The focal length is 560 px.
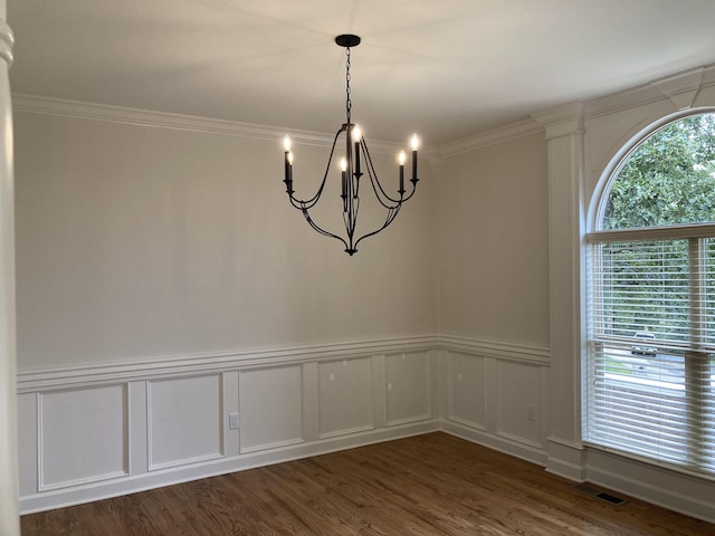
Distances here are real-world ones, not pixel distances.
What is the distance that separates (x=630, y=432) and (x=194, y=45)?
352cm

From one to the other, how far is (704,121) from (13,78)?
160 inches

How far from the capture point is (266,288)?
4414 mm

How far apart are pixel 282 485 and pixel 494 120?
3.10 metres

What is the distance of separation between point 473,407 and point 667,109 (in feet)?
9.10

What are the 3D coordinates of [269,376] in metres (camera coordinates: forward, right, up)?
(4.41, -0.69, -0.85)

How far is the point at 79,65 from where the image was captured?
3057mm

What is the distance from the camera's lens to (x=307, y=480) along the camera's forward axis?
401 cm

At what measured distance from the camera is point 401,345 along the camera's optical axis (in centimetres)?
505

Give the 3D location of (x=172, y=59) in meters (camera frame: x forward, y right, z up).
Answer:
(2.97, -0.98, 1.10)

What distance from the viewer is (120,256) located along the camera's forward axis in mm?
3861

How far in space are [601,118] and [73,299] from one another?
12.3 feet

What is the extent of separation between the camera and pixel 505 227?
180 inches

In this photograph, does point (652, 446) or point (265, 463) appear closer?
point (652, 446)

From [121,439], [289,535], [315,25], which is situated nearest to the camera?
[315,25]

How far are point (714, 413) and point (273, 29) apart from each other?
3221mm

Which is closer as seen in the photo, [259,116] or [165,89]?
[165,89]

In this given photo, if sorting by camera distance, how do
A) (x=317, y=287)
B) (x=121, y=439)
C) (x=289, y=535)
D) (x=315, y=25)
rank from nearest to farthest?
(x=315, y=25) → (x=289, y=535) → (x=121, y=439) → (x=317, y=287)

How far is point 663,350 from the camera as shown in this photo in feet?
11.6

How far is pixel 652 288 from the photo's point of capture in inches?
142

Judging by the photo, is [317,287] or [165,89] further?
[317,287]

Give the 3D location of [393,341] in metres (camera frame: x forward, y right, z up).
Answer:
(5.01, 0.32, -0.65)

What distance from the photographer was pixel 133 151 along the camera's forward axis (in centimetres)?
392
